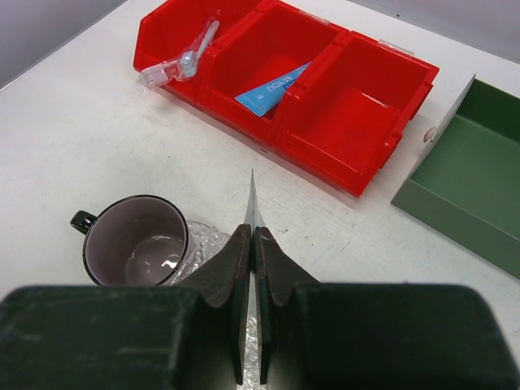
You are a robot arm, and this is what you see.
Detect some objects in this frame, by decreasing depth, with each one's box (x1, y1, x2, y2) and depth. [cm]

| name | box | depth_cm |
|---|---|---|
| red plastic bin | [134, 0, 439, 197] | 43.7 |
| blue tube | [236, 63, 310, 117] | 39.7 |
| green drawer box | [392, 80, 520, 279] | 38.5 |
| clear bubble wrap | [171, 221, 266, 390] | 35.6 |
| dark mug | [71, 195, 193, 286] | 34.2 |

